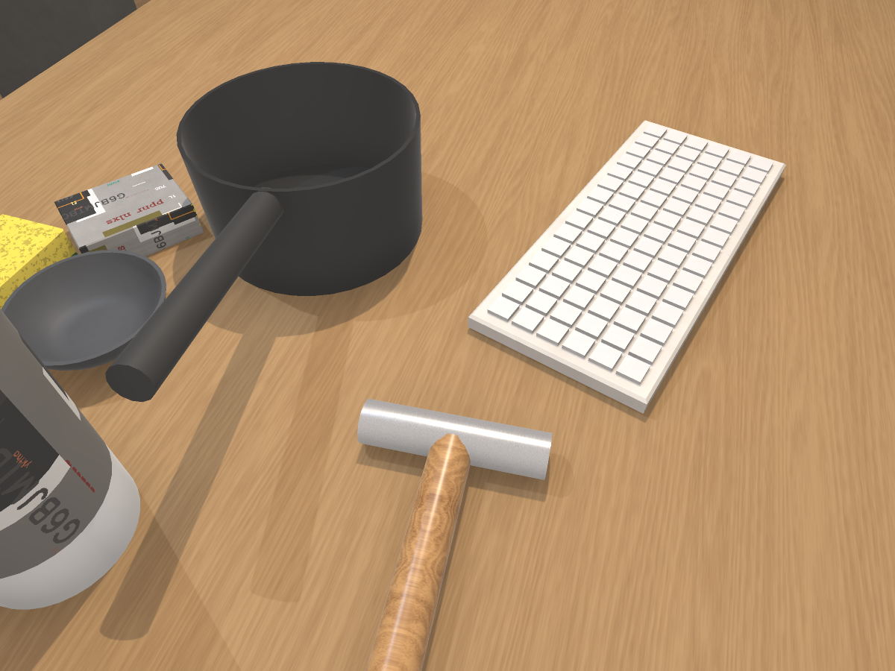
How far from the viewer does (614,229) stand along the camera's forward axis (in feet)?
1.62

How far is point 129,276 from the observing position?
1.524 ft

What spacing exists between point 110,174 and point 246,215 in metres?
0.28

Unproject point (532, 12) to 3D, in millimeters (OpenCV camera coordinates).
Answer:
(104, -398, 790)

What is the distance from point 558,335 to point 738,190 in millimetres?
228

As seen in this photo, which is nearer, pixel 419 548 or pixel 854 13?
pixel 419 548

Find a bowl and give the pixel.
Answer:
(86, 307)

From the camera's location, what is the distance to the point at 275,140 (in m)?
0.55

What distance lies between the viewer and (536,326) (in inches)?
16.89

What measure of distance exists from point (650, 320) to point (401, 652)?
260 mm

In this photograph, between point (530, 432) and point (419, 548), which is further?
point (530, 432)

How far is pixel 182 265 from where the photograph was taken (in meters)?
0.50

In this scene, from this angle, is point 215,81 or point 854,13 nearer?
point 215,81

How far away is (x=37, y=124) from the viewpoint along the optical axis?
632 mm

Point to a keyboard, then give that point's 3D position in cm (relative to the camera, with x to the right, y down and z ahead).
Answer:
(631, 262), at (13.4, -5.3, 46.7)

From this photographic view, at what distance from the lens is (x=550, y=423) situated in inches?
15.64

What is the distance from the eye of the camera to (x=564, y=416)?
0.40m

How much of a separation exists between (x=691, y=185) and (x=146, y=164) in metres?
0.48

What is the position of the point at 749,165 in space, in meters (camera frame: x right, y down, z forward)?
(0.256, -0.144, 0.545)
